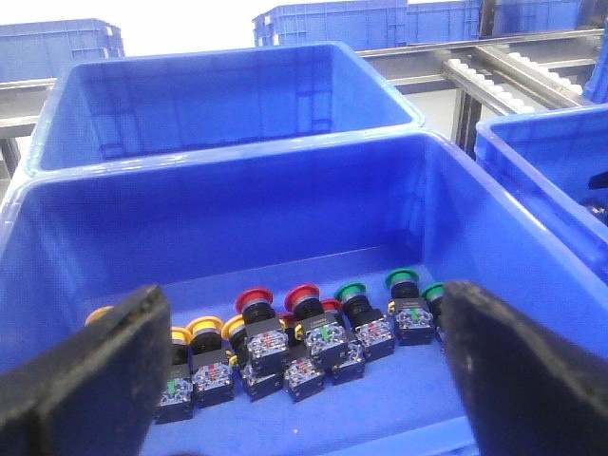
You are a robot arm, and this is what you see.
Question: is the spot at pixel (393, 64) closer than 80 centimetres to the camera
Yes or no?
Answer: No.

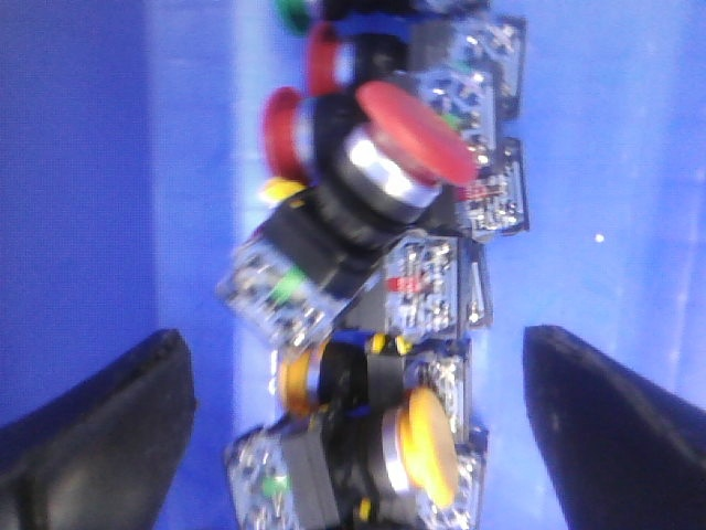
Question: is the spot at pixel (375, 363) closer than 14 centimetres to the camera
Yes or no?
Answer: No.

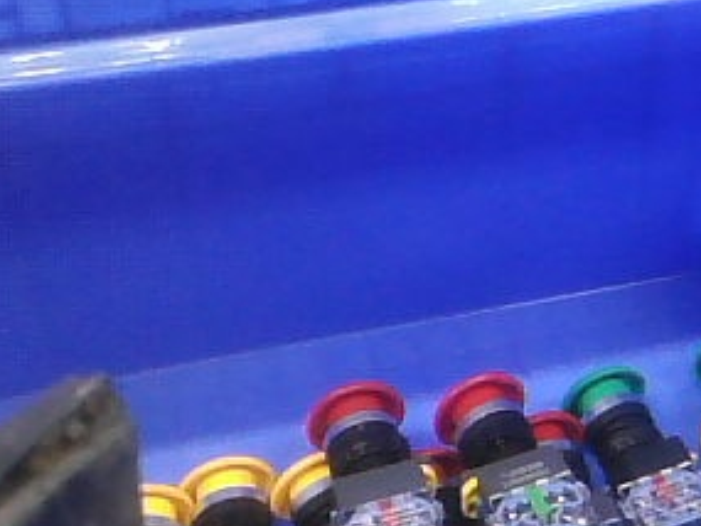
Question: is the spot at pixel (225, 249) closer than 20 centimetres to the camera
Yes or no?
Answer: No.

